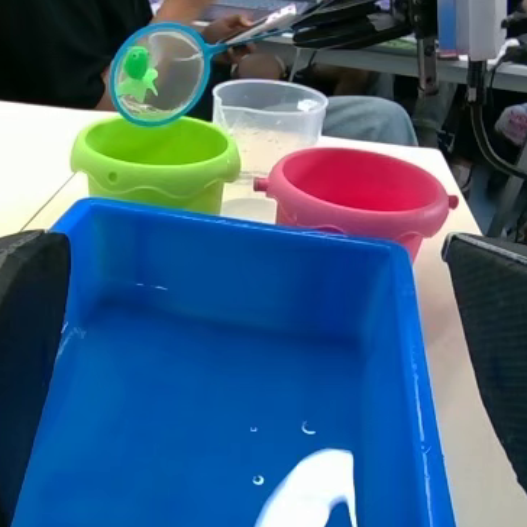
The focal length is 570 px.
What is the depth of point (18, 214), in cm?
48.5
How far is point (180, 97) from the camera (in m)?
0.418
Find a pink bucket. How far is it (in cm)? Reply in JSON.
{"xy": [335, 190], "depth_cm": 41.9}
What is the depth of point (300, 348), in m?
0.337
